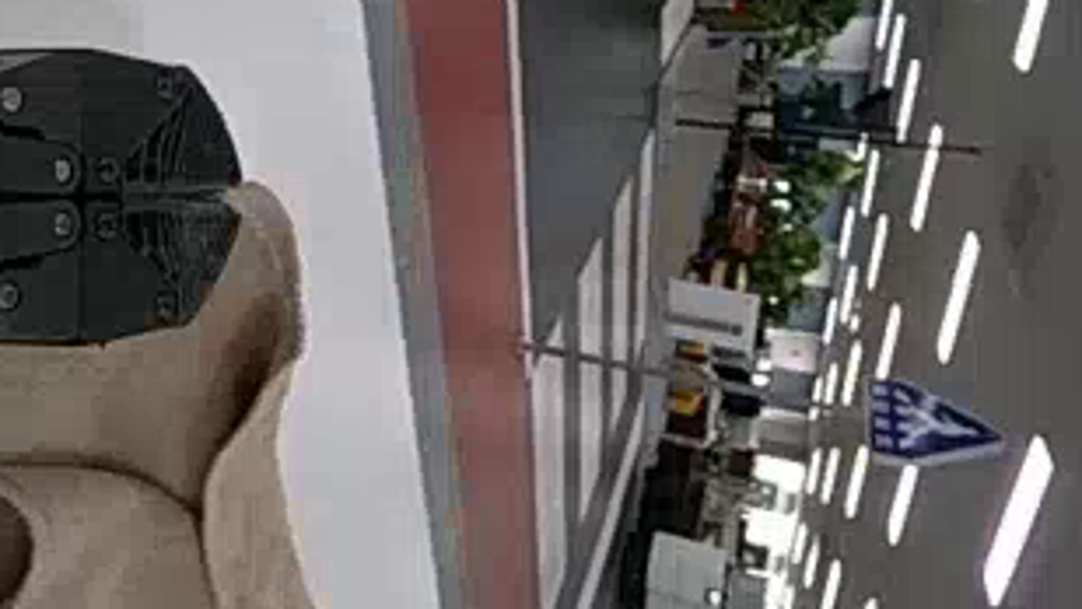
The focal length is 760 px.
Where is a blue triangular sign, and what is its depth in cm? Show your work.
Position in the image: (929, 435)
Endpoints: (870, 423), (985, 423)
Span in pixels = 985 - 870 = 115 px
Physical span ≈ 46.0 cm
Depth = focal length * physical span / span in pixels = 760 * 46.0 / 115 = 304.0 cm
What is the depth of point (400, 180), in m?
2.325
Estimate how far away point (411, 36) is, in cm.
229.0
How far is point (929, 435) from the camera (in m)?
2.941
